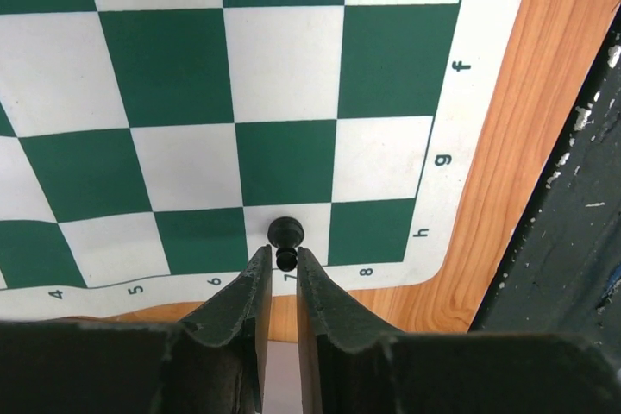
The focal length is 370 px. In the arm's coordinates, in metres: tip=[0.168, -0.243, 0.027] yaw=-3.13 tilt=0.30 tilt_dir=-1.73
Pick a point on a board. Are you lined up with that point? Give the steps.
Board: at (132, 128)
Where the gripper would land: (283, 234)
Error right in the image: about -0.053 m
Error up in the image: about 0.048 m
Image right, in the arm's axes = (cos(yaw), sin(yaw)) = (cos(-3.13), sin(-3.13)) = (-1.000, -0.012)
Image up, in the arm's axes = (-sin(yaw), cos(yaw)) = (0.012, -1.000)
Move = error right * image right + error up * image up = -0.053 * (-1.000, -0.012) + 0.048 * (0.012, -1.000) = (0.054, -0.047) m
Goal = tip + move = (0.168, -0.243) + (0.054, -0.047) = (0.222, -0.290) m
Length of the move = sqrt(0.054^2 + (-0.047)^2) = 0.072 m
Lined up (within 0.02 m)? 0.072 >= 0.02, so no
